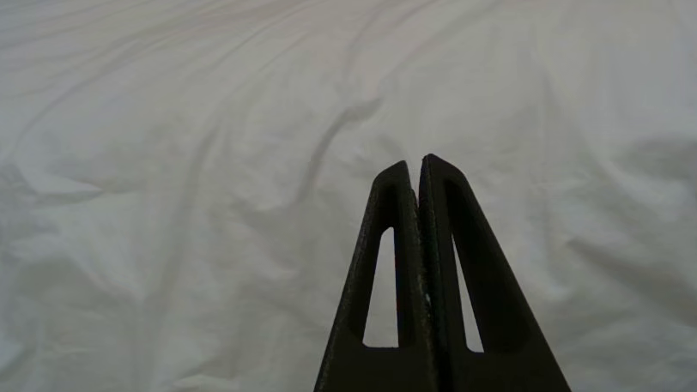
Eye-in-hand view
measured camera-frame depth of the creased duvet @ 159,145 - 0.472 metres
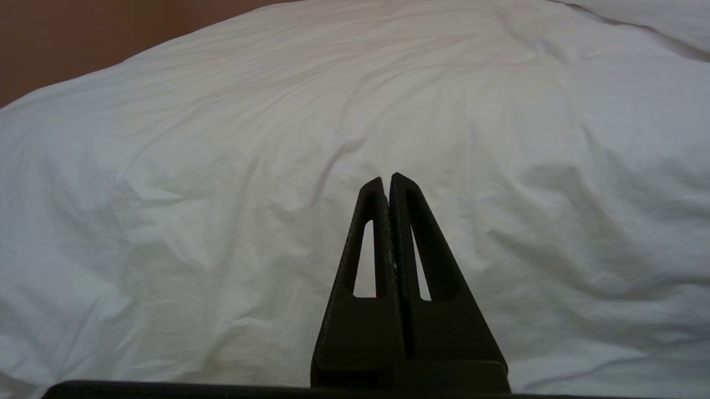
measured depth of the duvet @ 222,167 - 0.462 metres
